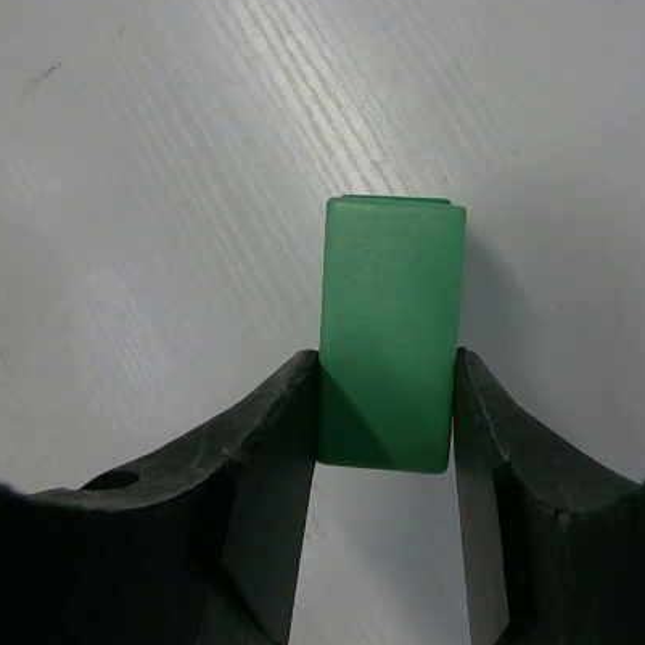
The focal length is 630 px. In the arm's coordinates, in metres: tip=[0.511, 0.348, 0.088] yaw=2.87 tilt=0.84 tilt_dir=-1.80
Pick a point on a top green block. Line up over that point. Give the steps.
Top green block: pixel (393, 248)
Spot straight below the gripper: (385, 364)
Gap right in the picture ≈ 0.003 m
Gap up in the picture ≈ 0.028 m
Picture right, in the arm's axes = (cos(yaw), sin(yaw)) = (cos(2.87), sin(2.87)) = (-0.963, 0.268)
Picture up, in the arm's axes = (-sin(yaw), cos(yaw)) = (-0.268, -0.963)
Move = gap right * picture right + gap up * picture up = 0.003 * (-0.963, 0.268) + 0.028 * (-0.268, -0.963) = (-0.010, -0.026) m
New position = tip + move = (0.511, 0.348) + (-0.010, -0.026) = (0.501, 0.322) m
Length of the move = sqrt((-0.010)^2 + (-0.026)^2) = 0.028 m
Lined up before the move (within 0.02 m)? 0.028 >= 0.02, so no
